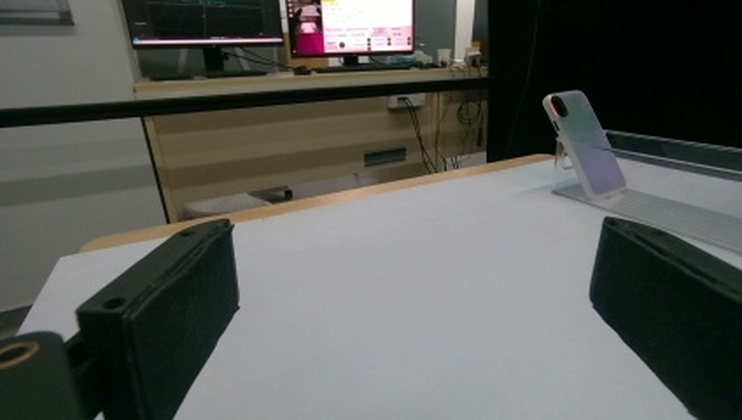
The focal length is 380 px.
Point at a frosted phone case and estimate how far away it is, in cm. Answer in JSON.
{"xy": [578, 126], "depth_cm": 48.4}
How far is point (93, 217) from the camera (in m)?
1.266
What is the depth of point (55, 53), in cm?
107.6
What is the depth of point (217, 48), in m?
1.647
